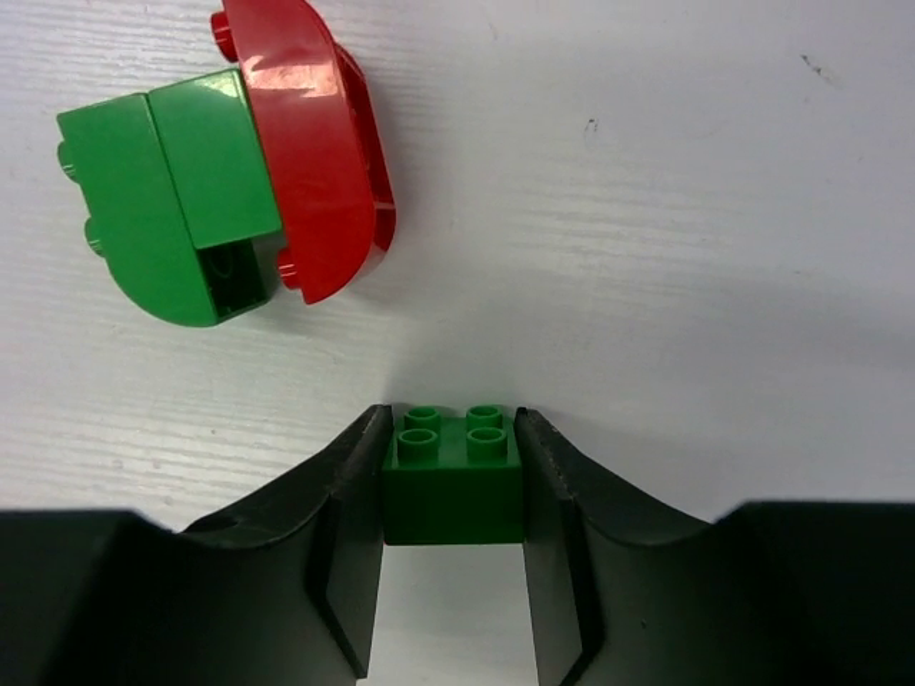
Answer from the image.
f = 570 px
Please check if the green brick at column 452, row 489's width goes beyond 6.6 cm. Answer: no
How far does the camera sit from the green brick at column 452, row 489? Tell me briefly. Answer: The z-distance from the camera to the green brick at column 452, row 489 is 12.2 cm.
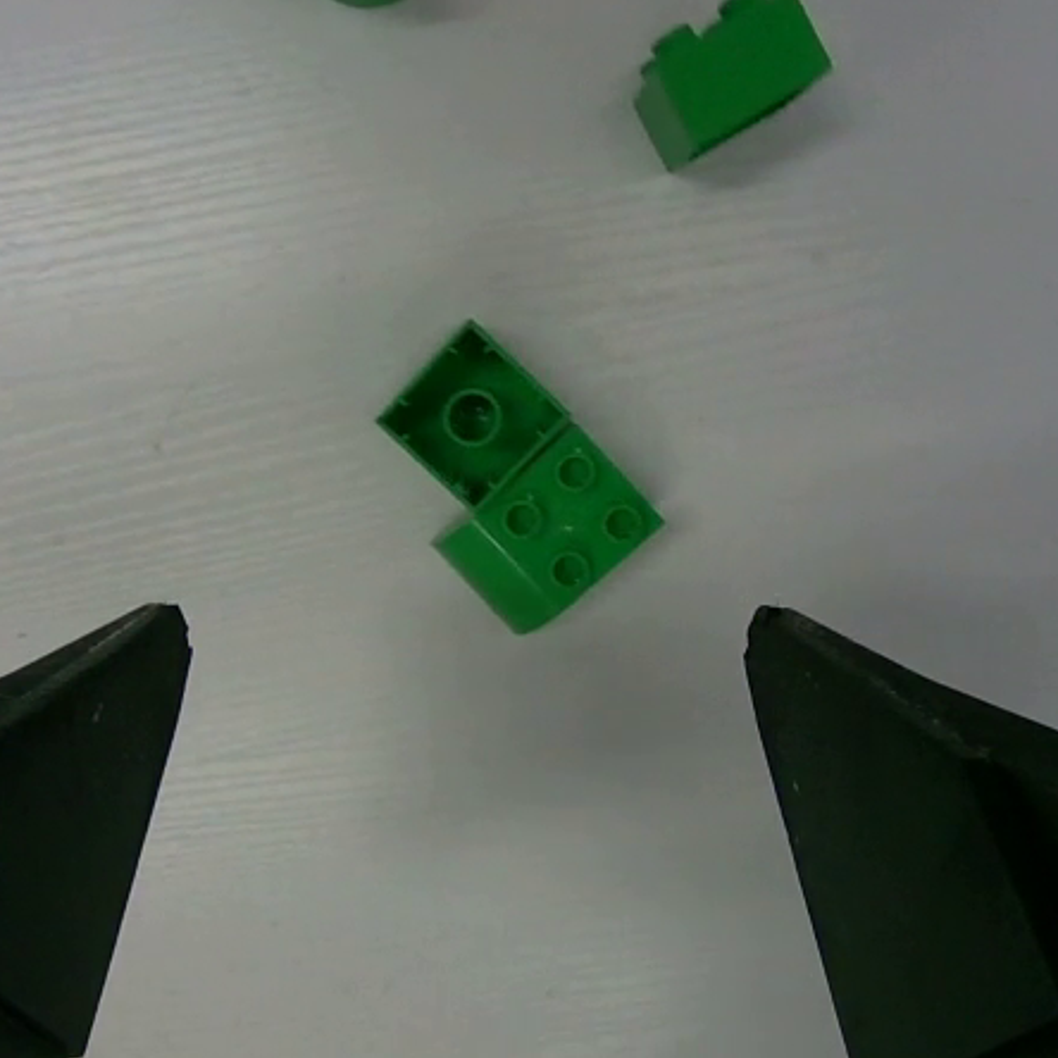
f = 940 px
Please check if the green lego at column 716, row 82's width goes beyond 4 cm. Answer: no
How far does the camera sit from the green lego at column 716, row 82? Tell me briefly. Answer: The z-distance from the camera to the green lego at column 716, row 82 is 18.9 cm.
